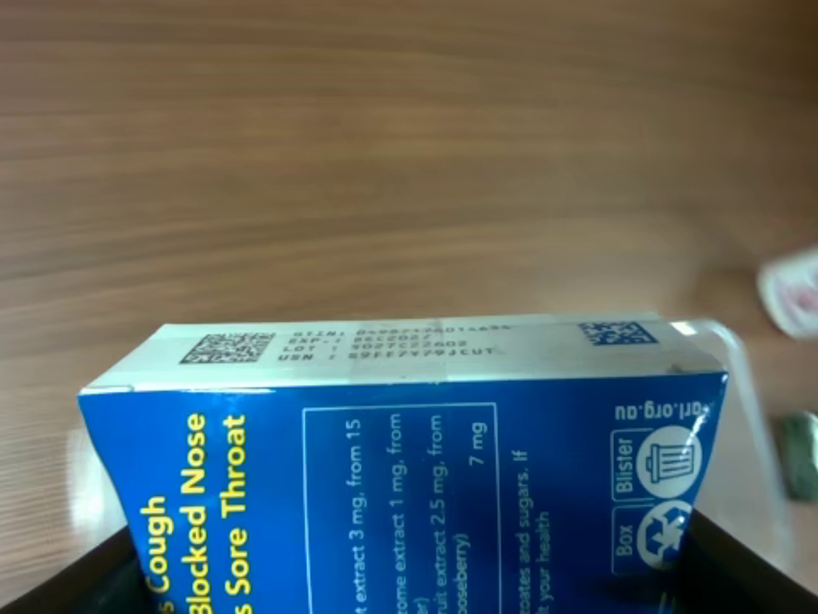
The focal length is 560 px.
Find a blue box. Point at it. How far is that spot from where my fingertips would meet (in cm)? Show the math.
Where the fingertips would meet: at (423, 504), depth ≈ 9.5 cm
Blue box: at (443, 466), depth ≈ 6.8 cm
Forward = object depth - fingertip depth = 6.8 - 9.5 = -2.7 cm
Right of the fingertips ≈ 0.3 cm
Down from the fingertips ≈ -1.4 cm
Distance = sqrt(forward^2 + right^2 + down^2) = sqrt((-2.7)^2 + 0.3^2 + (-1.4)^2) = 3.1 cm
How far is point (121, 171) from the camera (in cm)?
31.3
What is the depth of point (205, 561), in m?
0.07
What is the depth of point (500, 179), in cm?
39.8
